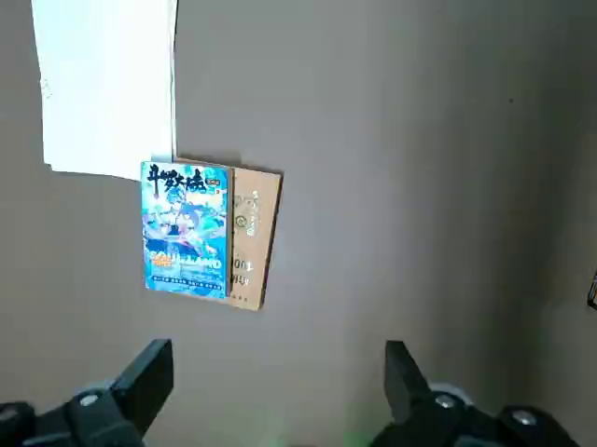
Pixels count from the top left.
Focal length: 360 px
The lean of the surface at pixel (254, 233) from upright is 84 degrees.
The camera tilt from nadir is 14 degrees.
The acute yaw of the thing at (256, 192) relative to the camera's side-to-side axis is 85 degrees.
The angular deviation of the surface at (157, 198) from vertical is 86 degrees.
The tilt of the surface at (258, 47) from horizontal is 0 degrees.
